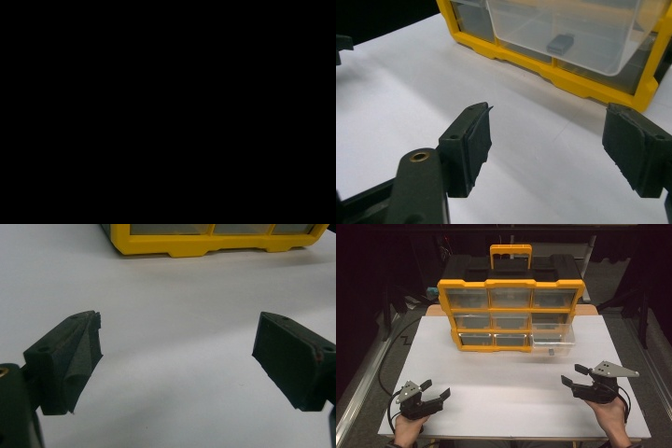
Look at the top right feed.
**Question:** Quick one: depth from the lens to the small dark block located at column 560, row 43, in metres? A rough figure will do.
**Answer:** 0.15 metres

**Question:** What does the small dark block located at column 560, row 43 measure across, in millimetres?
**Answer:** 18 millimetres

